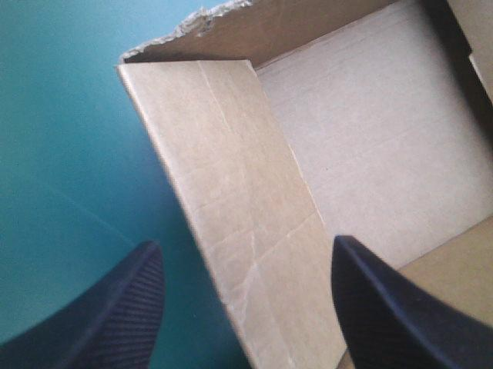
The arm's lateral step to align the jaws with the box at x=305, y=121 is 45 mm to the right.
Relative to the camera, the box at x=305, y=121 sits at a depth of 279 mm.
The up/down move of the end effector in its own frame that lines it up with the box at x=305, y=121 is 4 mm up.
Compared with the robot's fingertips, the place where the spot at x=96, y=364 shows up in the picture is lower.
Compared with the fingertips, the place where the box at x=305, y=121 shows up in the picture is higher.
